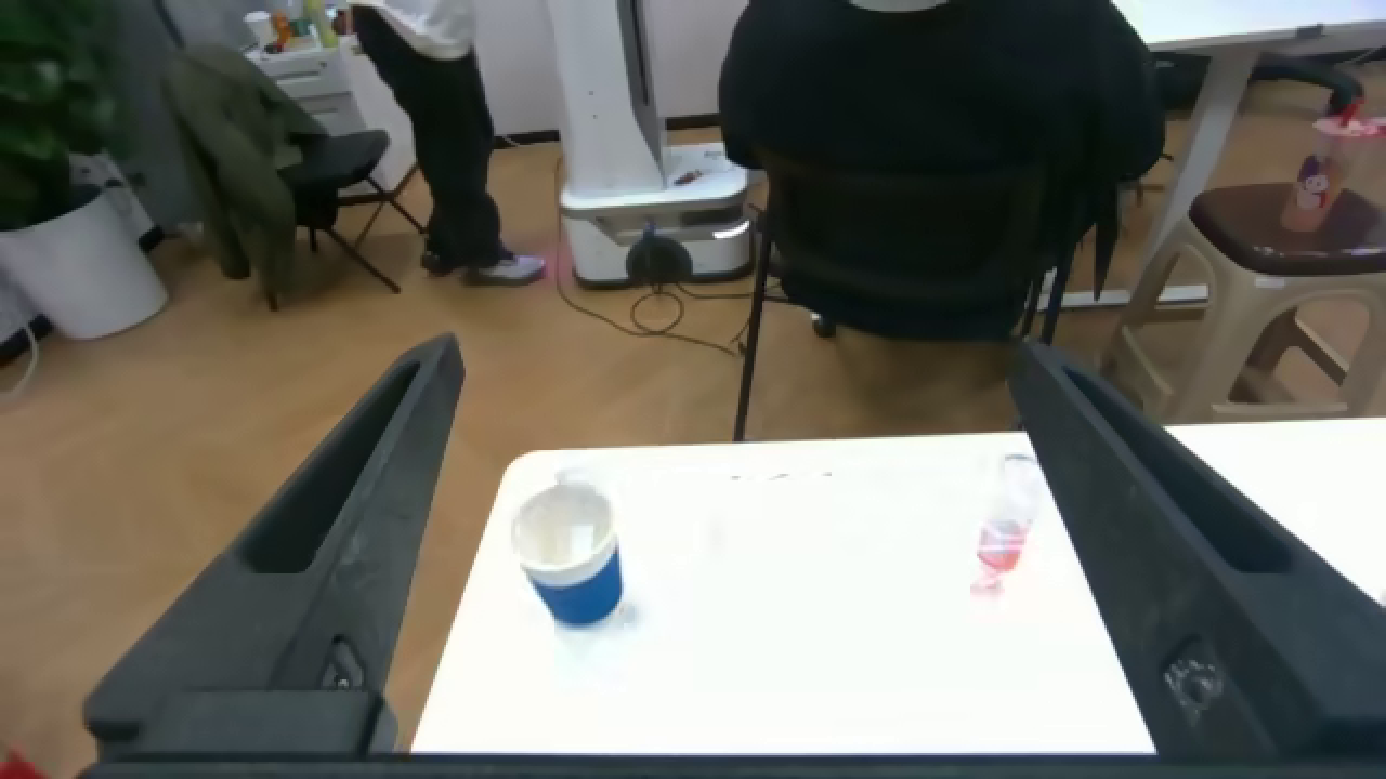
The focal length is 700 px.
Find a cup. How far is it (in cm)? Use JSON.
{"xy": [566, 522], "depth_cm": 50.8}
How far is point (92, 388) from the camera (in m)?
2.12
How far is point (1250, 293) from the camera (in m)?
1.23
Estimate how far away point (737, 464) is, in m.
0.63
